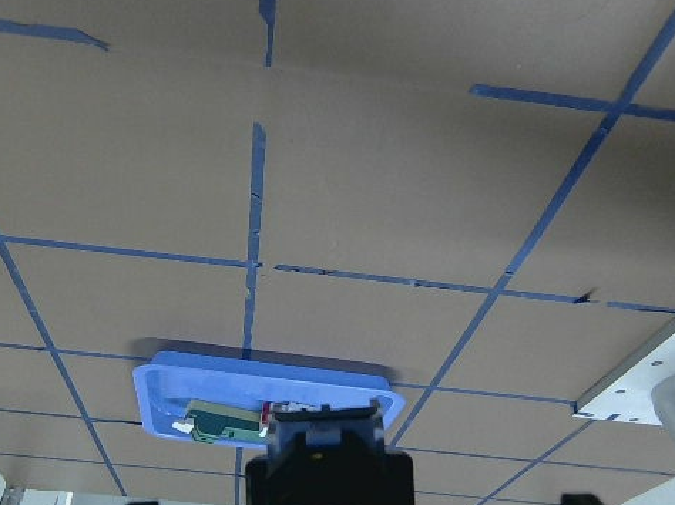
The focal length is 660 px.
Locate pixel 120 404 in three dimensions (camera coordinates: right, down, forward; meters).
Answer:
(-0.314, 0.220, 0.935)

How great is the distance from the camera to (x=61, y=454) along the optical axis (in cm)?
114.8

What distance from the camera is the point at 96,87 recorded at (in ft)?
1.479

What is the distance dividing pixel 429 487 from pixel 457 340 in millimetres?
595

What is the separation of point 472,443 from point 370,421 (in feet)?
2.910

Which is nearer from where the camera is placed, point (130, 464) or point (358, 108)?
point (358, 108)

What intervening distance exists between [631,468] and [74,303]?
2.967ft

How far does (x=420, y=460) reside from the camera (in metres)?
1.095

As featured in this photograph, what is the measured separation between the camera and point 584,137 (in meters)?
0.477

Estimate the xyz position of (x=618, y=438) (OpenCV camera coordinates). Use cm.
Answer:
(41.1, 27.4, 97.2)

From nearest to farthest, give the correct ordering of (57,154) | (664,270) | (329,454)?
1. (329,454)
2. (57,154)
3. (664,270)

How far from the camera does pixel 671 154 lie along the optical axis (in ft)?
1.604

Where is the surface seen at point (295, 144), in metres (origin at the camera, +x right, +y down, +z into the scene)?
(-0.031, -0.080, 0.491)

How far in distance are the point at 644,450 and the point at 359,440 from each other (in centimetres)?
98.6

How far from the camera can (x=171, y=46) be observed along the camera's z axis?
42.1cm

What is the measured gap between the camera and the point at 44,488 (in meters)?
1.356

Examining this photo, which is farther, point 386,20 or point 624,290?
point 624,290

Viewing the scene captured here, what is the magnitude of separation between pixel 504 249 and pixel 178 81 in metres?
0.316

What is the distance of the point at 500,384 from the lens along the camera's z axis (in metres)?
0.827

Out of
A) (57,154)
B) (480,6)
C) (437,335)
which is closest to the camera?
(480,6)

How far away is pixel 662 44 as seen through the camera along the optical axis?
1.353ft

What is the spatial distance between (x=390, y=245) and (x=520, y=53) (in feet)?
0.722
